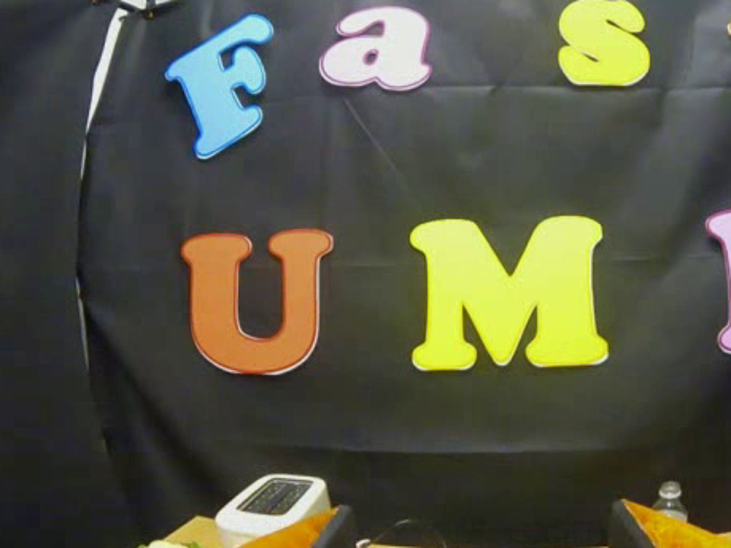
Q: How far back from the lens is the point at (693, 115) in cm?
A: 75.9
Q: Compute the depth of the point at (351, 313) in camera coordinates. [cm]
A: 87.8
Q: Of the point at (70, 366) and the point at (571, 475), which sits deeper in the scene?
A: point at (70, 366)
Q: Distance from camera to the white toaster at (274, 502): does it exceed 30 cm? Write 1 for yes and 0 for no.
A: 1
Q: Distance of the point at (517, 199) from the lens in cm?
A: 83.2
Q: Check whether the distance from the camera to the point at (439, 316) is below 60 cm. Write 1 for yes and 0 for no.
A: 0
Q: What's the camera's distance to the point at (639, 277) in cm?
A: 76.7
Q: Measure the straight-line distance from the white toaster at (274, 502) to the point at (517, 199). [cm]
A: 68.1
